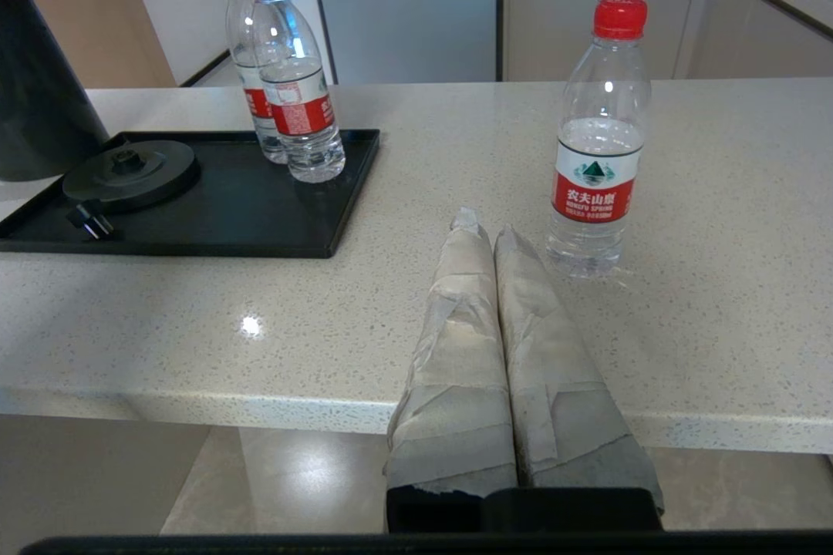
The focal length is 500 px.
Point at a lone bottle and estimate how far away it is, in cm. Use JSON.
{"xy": [599, 146], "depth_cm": 32.8}
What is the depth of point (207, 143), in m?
0.62
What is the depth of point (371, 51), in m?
1.72
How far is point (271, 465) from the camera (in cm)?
122.0
